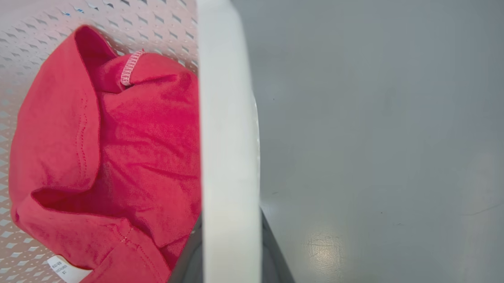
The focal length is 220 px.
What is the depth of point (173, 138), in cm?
15.4
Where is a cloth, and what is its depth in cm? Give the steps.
Pixel: (104, 158)
Edge pixels: (69, 262), (152, 53)
Apparent size = √((152 - 69)² + (262 - 53)²) = 225 px
Actual size ≈ 16.8 cm
Distance from the camera = focal length × actual size / apparent size = 220 × 16.8 / 225 = 16.4 cm
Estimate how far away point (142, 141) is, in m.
0.154
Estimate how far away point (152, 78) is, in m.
0.145
